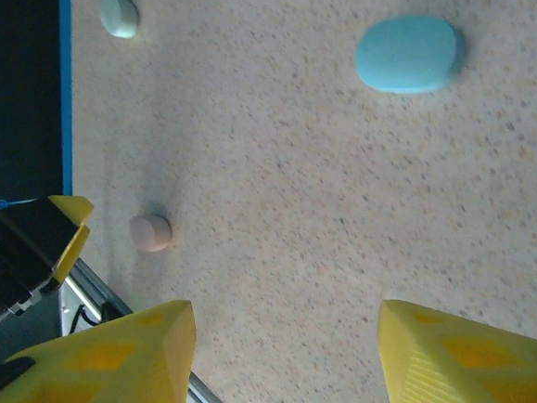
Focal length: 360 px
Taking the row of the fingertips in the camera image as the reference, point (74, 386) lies below it.
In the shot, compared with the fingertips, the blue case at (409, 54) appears higher.
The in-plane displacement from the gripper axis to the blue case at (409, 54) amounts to 6.9cm to the right and 4.8cm up.
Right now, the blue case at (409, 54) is 16.5cm from the gripper tips.
